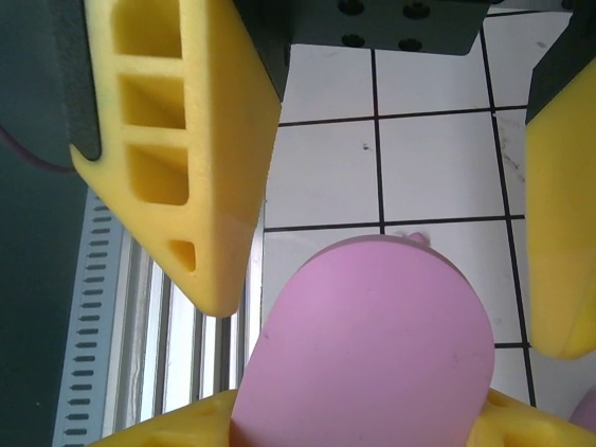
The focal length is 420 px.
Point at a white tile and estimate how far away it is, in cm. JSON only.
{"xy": [438, 159], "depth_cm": 35.1}
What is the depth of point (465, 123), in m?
0.358
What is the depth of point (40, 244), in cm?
36.7
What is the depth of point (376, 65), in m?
0.383
